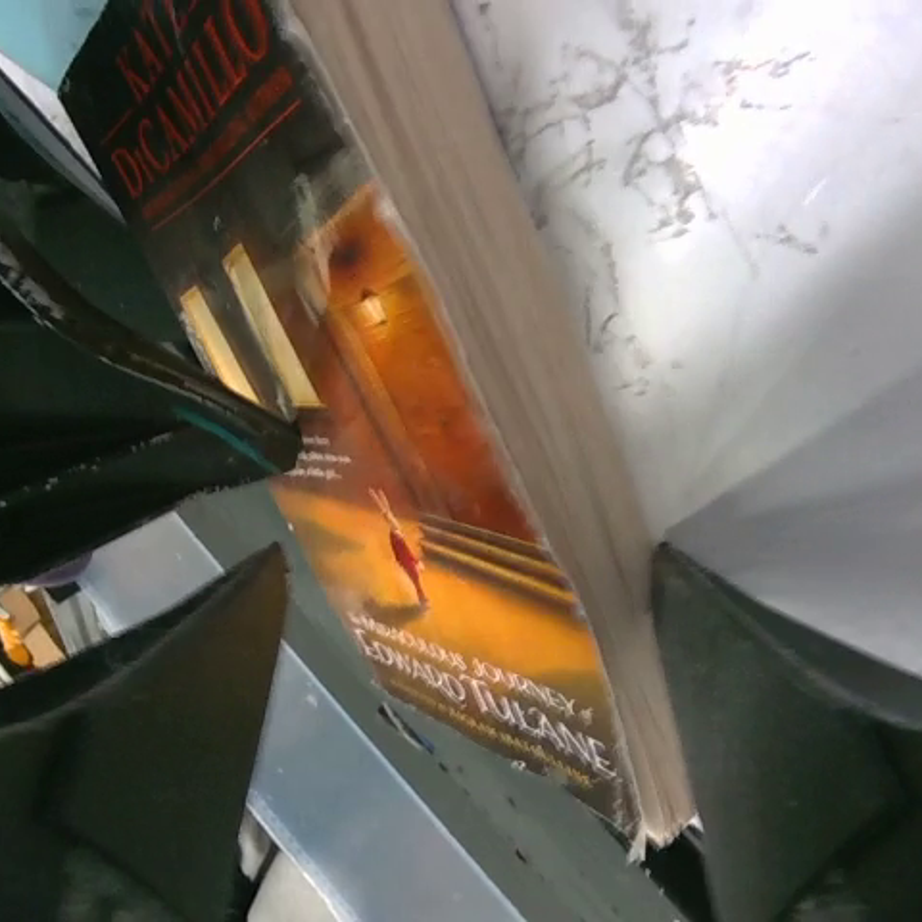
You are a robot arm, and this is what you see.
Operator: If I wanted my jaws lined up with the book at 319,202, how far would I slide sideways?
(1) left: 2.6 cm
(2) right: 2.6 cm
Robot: 1
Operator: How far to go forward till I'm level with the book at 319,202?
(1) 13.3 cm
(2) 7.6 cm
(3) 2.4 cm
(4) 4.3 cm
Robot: 4
